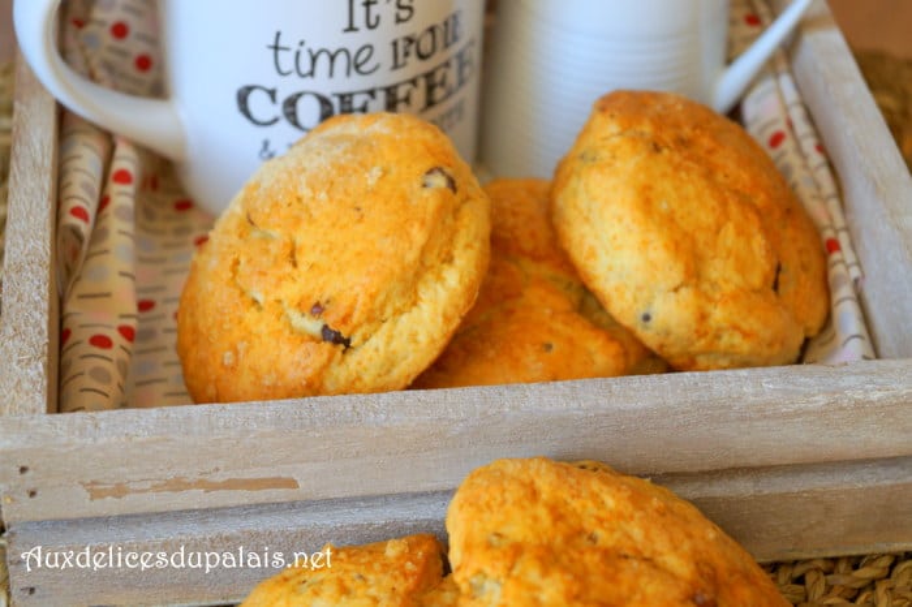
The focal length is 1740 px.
Give the depth of the golden brown scone near (x=336, y=265) relative to the camera. I need it in cm. Digits only. 37.1
how wide would u say the golden brown scone near (x=336, y=265) is
I need it in cm. Digits only. 7.7
